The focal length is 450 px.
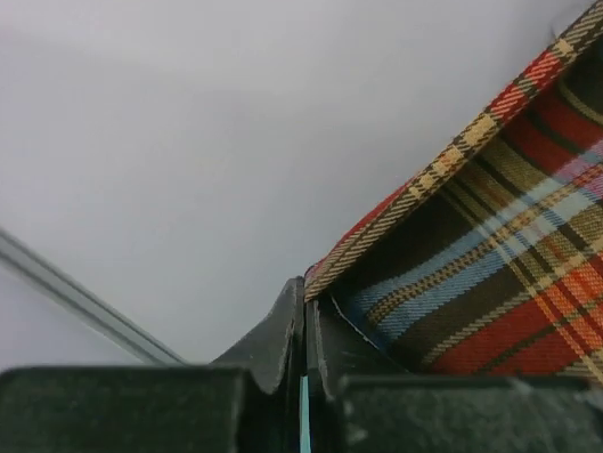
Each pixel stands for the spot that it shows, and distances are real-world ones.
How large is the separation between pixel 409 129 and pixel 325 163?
5.72 inches

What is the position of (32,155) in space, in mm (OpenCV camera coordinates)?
(-341, -89, 569)

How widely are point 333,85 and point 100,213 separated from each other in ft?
1.23

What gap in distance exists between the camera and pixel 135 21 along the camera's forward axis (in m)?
0.53

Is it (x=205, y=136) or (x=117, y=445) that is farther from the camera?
(x=205, y=136)

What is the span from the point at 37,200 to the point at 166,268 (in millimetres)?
201

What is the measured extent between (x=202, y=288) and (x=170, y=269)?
0.203 ft

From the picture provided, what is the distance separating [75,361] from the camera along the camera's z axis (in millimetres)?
583

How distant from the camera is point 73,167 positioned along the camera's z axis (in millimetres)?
590

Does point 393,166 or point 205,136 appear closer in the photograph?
point 205,136

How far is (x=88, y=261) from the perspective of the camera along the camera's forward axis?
656 millimetres

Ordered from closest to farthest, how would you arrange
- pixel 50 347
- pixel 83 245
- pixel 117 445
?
1. pixel 117 445
2. pixel 50 347
3. pixel 83 245

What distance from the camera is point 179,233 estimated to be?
0.67 meters

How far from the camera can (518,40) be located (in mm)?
677

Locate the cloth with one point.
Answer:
(532, 219)

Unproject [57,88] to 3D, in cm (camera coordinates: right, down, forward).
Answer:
(-29.3, -16.6, 54.0)

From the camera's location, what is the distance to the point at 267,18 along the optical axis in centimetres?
56.8

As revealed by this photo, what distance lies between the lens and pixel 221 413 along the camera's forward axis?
3.2 centimetres
